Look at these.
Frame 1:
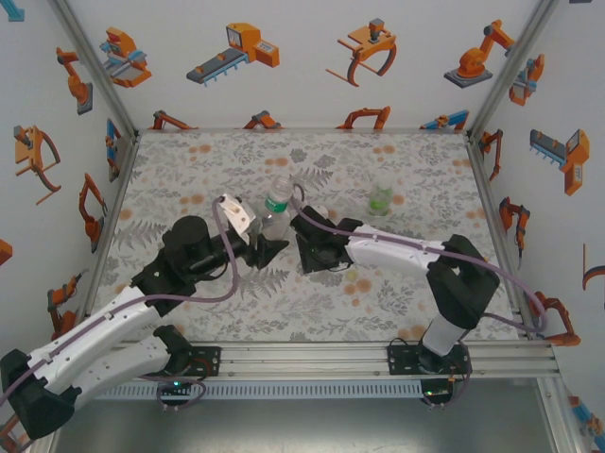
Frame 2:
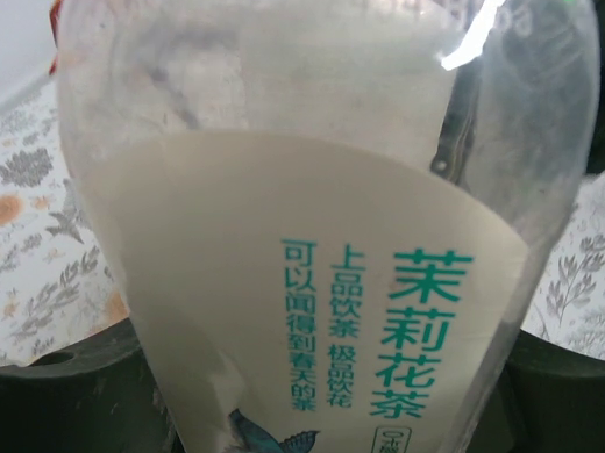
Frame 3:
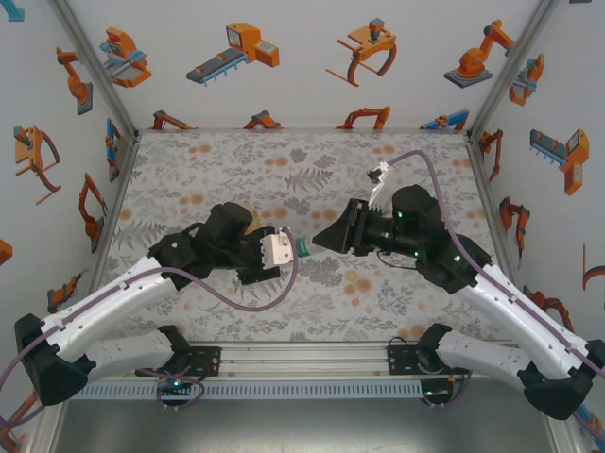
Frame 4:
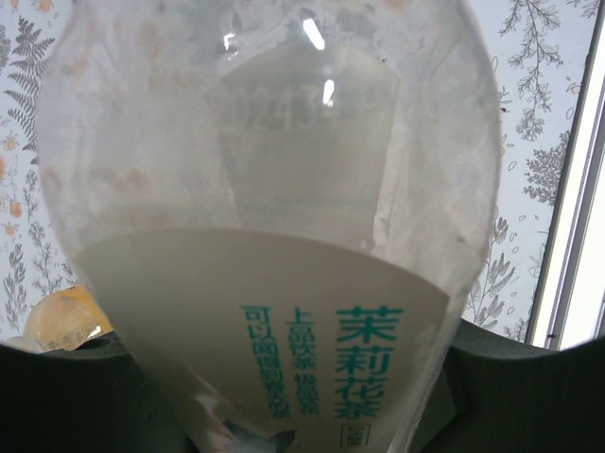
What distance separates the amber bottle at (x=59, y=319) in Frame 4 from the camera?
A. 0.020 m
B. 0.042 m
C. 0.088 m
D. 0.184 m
D

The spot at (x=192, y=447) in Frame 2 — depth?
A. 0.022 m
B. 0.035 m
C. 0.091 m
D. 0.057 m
C

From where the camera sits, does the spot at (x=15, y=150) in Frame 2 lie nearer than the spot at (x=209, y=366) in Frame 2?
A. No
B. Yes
A

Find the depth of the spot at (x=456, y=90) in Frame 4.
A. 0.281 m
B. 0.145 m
A

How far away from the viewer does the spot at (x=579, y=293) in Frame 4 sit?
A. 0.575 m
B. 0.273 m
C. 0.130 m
B

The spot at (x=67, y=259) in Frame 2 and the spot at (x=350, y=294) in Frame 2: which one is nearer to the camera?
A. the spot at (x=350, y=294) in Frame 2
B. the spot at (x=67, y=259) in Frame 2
A

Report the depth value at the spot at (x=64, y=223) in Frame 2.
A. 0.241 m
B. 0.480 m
B

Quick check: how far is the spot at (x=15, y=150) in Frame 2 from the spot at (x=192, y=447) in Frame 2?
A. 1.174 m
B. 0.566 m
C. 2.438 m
B

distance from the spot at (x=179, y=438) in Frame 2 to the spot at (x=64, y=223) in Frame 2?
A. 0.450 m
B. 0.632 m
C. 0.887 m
A

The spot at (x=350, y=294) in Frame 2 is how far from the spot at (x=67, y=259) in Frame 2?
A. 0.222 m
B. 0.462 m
B

